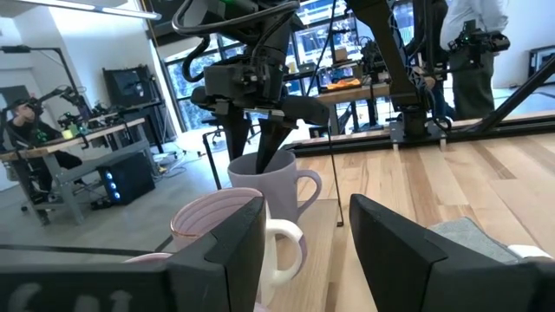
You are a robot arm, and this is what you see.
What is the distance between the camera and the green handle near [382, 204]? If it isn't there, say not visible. not visible
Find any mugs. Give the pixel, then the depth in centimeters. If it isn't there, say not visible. [277, 187], 33.6 cm
